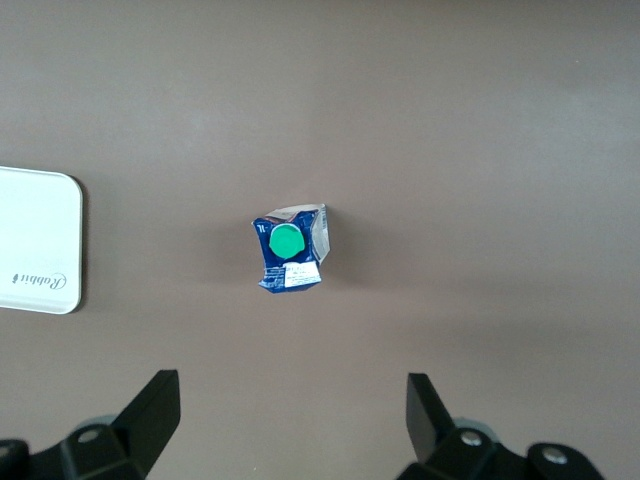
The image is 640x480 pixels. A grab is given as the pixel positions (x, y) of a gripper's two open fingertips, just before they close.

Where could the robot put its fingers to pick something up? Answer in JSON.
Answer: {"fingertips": [[257, 256], [325, 246]]}

